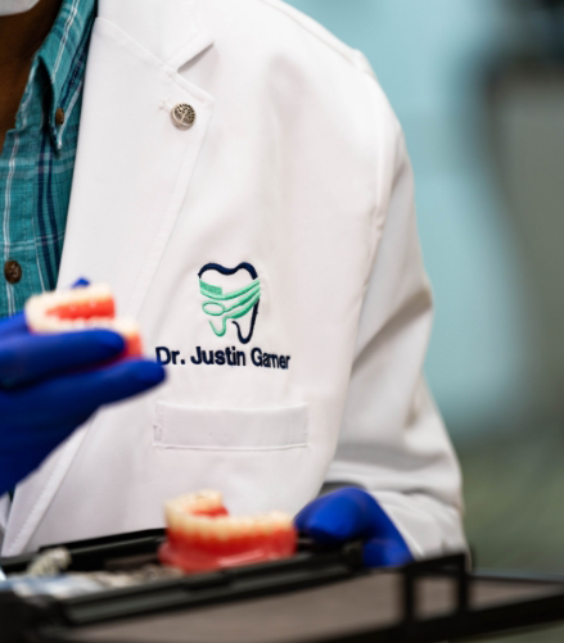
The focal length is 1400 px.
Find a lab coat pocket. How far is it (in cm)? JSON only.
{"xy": [230, 428], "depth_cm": 120.6}
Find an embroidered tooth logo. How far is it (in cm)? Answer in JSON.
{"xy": [230, 299], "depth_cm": 122.6}
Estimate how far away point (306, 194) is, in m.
1.30
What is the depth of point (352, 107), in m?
1.35
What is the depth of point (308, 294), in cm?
128.3
